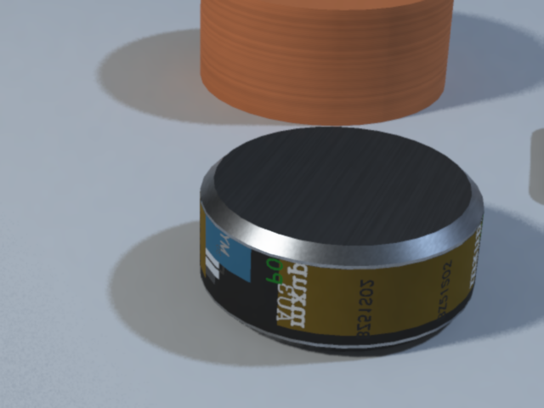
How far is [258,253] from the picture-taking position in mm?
340

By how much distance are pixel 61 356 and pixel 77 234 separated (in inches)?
2.71

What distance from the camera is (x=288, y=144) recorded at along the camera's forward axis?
1.274ft

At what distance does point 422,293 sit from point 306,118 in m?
0.16

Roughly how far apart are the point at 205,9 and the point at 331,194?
0.17m

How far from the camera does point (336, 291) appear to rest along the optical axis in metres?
0.34

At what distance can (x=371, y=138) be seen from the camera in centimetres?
39.4

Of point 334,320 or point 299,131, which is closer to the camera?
point 334,320

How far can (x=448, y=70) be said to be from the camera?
1.774ft

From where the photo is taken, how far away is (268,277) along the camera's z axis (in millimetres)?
341

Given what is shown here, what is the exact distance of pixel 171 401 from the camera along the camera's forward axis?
328mm

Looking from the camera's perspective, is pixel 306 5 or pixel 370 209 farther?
pixel 306 5

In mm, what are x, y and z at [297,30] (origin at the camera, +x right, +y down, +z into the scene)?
(10, -66, 468)

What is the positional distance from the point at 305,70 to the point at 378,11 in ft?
0.12

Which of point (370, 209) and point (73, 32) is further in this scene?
point (73, 32)

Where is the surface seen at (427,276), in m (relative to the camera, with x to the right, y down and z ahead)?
(0.043, 0.020, 0.342)

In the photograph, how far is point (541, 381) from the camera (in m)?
0.34
